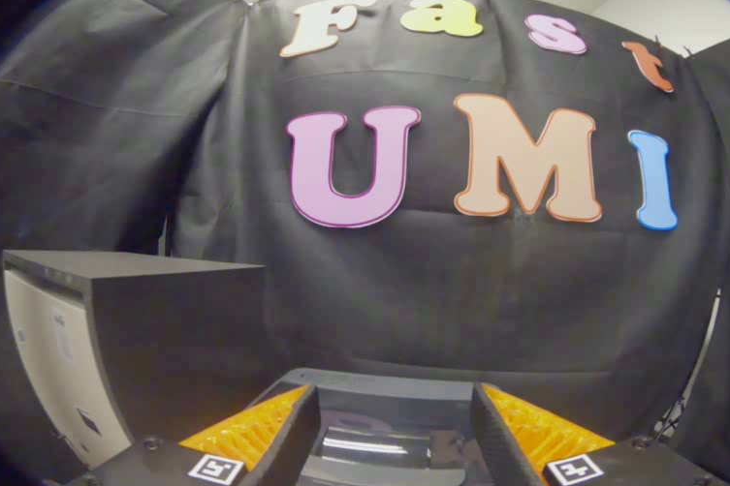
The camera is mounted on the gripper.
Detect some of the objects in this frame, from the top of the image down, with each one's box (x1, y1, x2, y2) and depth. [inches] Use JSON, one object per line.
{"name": "beige letter M", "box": [455, 94, 602, 222], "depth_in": 22.2}
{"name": "purple letter U", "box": [287, 106, 420, 228], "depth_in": 25.9}
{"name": "blue letter I", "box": [628, 130, 678, 230], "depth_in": 22.6}

